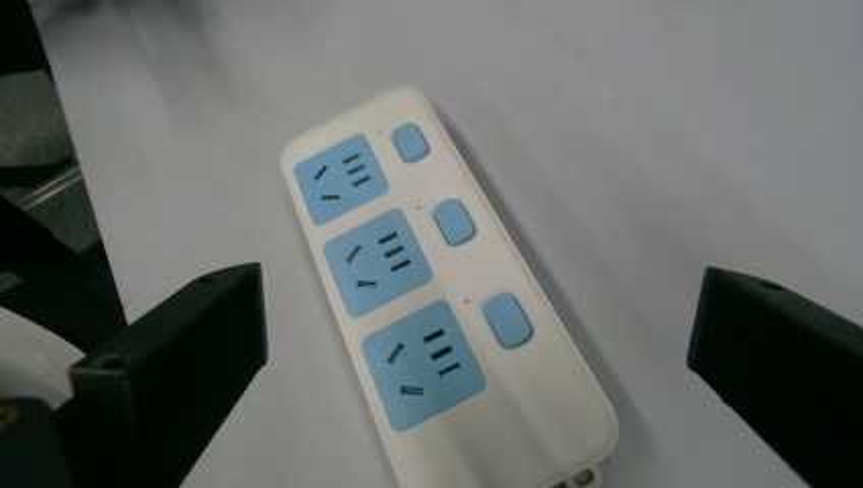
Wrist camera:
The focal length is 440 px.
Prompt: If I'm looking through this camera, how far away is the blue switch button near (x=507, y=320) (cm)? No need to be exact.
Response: 15 centimeters.

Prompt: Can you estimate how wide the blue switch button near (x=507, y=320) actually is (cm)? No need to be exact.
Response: 1 centimeter.

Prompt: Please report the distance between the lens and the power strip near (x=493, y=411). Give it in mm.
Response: 140 millimeters.

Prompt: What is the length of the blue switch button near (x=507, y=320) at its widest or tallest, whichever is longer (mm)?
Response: 17 millimeters.

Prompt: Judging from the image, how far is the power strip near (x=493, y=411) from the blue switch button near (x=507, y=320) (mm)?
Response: 30 millimeters.

